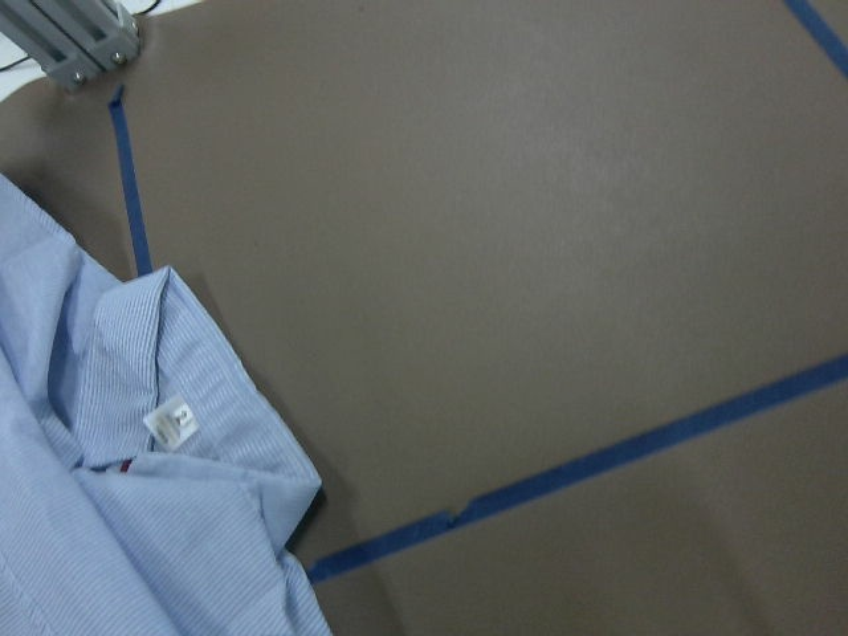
Question: How far is the small white label from me, looking through this camera in m?
Answer: 0.334

Question: How far should the jaws open to grab the small white label in m?
Answer: 0.025

